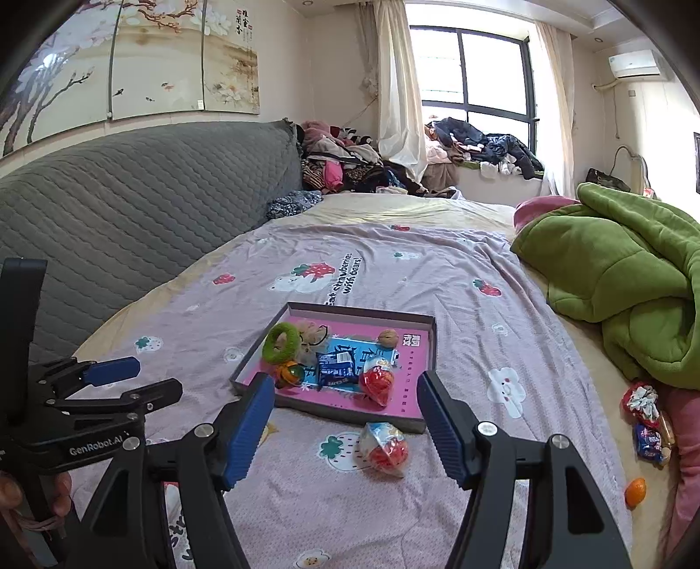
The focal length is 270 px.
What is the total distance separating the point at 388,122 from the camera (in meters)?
2.058

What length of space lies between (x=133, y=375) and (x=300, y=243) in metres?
0.758

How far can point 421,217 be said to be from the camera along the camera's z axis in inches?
45.84

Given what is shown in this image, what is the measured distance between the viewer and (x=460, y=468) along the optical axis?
0.064m

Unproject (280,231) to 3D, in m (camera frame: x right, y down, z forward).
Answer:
(-0.271, -0.304, 1.037)

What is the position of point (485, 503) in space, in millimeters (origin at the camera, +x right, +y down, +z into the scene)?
(34, 48, 46)

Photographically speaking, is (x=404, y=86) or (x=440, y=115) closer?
(x=404, y=86)

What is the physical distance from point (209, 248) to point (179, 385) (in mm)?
985

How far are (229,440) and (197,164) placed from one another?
1.190 m

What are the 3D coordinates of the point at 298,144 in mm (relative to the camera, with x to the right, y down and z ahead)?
(-358, -1172, 1674)

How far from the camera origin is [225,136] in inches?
40.87

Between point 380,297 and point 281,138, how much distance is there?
1504 millimetres

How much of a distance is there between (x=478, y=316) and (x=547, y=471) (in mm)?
498

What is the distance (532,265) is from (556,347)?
0.382 meters

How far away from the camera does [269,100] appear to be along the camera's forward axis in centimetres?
155.2

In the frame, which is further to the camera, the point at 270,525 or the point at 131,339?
the point at 131,339

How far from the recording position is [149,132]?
652 mm

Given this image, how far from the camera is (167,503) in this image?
0.700 ft

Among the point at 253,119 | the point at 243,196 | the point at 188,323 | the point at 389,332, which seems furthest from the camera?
the point at 253,119

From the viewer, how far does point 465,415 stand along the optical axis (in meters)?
0.082

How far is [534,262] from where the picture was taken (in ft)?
2.099

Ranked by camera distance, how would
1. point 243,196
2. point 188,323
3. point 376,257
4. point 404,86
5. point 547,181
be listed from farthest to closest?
1. point 547,181
2. point 404,86
3. point 243,196
4. point 376,257
5. point 188,323

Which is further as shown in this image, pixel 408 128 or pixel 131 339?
pixel 408 128
